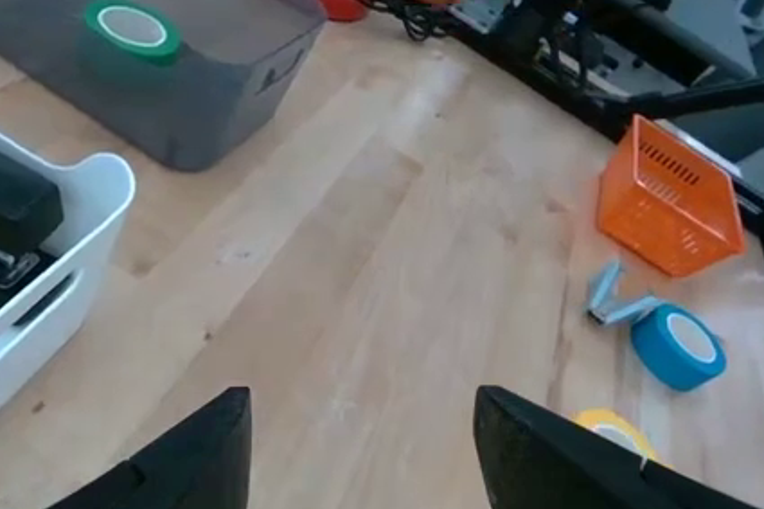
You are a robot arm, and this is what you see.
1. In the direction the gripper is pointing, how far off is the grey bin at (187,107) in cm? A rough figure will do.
Still 24 cm.
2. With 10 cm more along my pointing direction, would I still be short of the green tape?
Yes
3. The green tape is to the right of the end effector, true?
No
